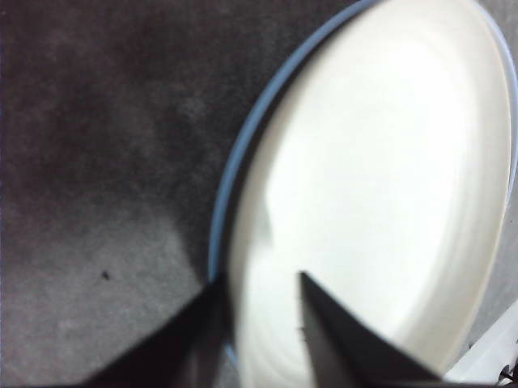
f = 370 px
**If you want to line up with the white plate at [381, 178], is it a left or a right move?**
right

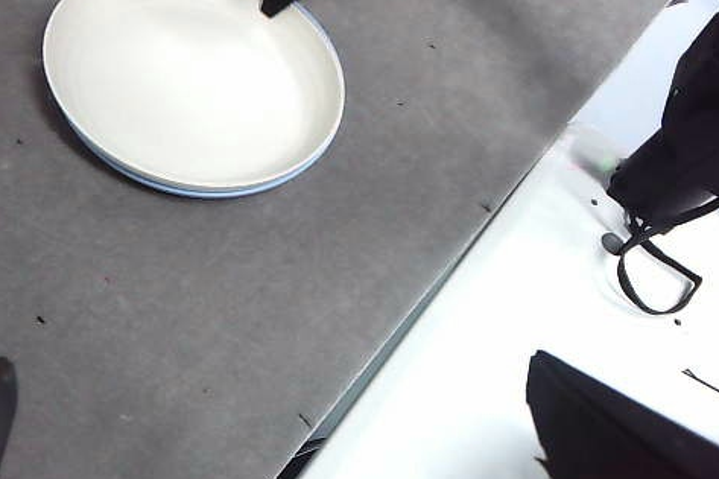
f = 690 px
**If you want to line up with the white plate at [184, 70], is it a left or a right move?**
left

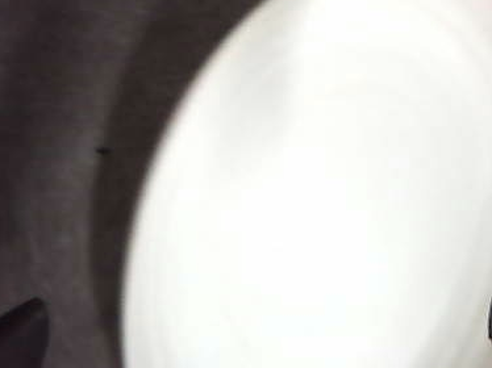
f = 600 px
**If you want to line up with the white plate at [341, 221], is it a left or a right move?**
right

